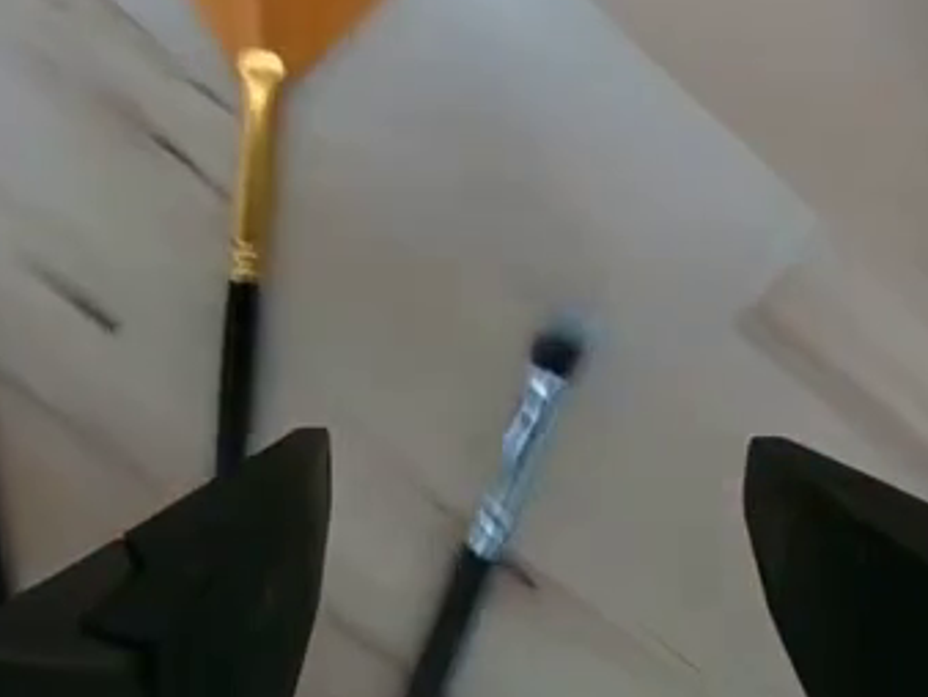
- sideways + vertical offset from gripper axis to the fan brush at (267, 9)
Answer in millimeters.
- It's 38 millimeters to the left and 52 millimeters up in the gripper's frame.
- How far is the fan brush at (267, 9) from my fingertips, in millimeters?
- Around 75 millimeters, I'd say.
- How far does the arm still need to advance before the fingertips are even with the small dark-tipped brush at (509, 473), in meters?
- Approximately 0.028 meters.
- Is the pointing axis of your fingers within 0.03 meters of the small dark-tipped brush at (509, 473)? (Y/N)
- Y
